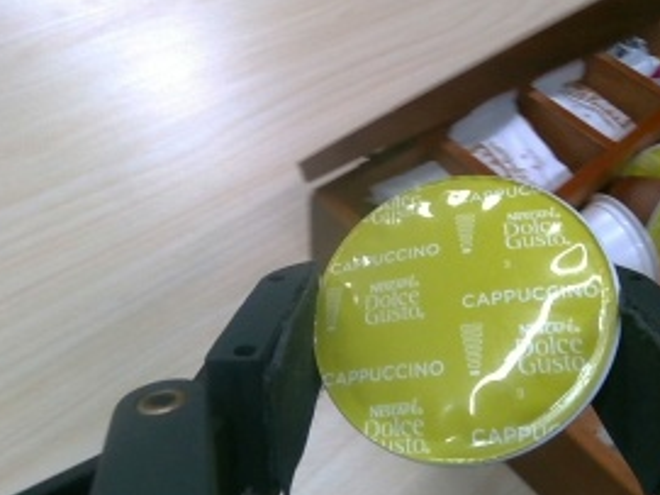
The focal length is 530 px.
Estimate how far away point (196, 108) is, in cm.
30.3
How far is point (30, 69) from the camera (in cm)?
30.2
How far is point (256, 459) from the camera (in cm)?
6.9
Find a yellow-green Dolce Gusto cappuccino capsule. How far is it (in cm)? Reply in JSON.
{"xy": [468, 298], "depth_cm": 8.1}
